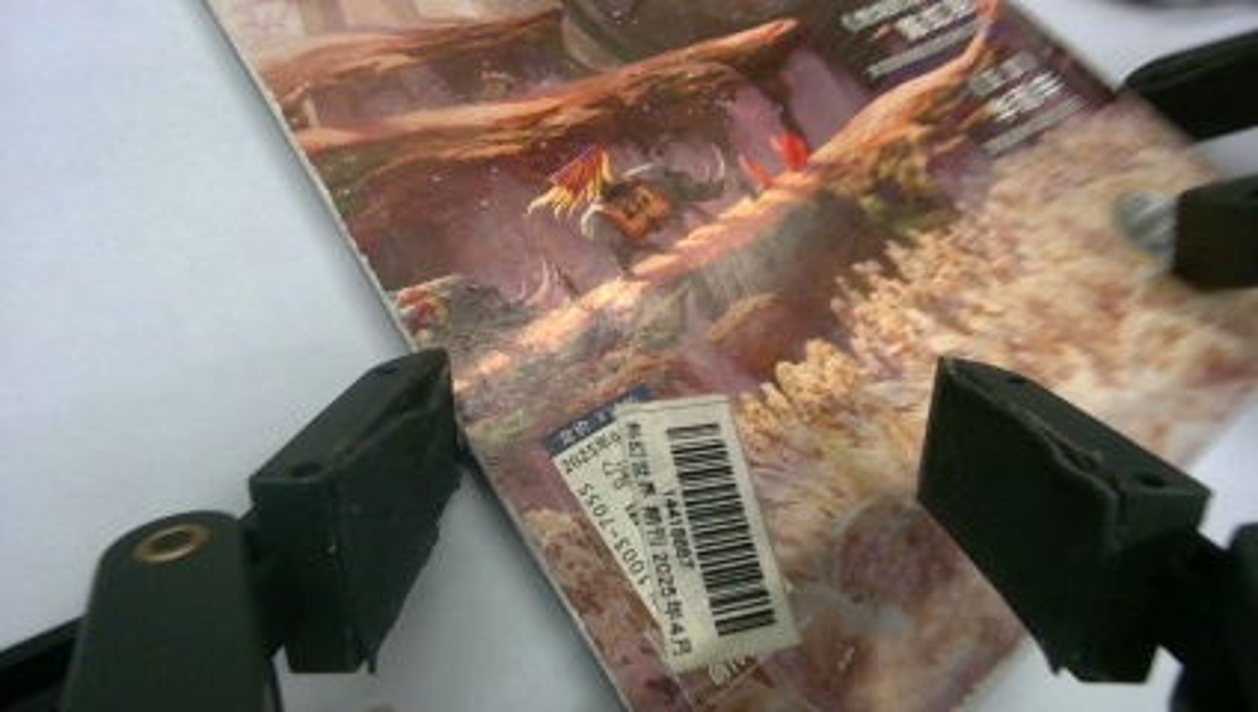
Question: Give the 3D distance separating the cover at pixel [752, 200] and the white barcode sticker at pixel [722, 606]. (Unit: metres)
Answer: I'd say 0.081 metres.

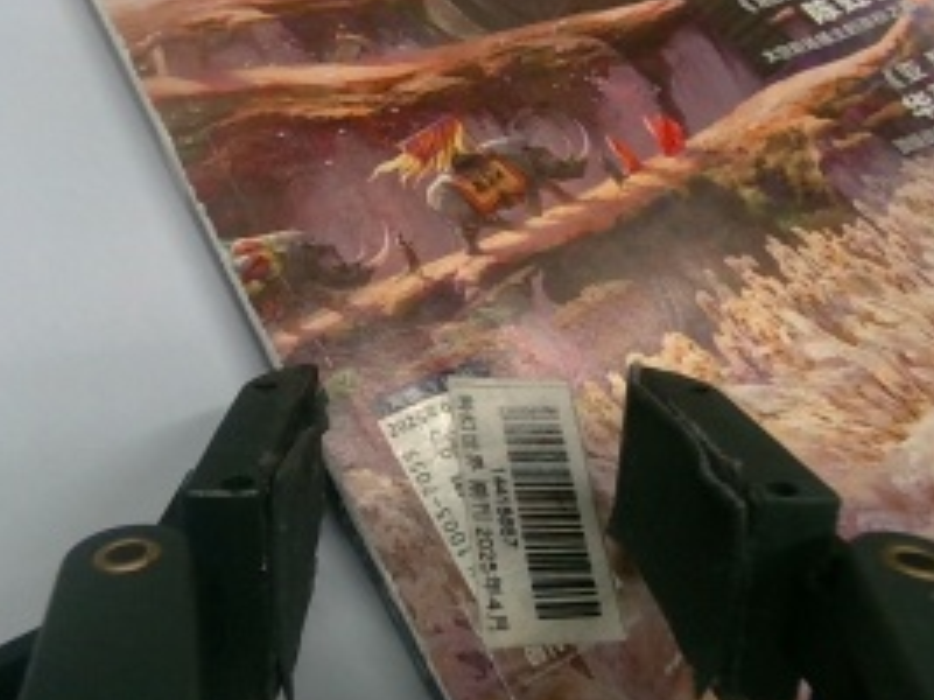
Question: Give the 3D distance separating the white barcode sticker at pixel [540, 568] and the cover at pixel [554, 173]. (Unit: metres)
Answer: I'd say 0.076 metres.

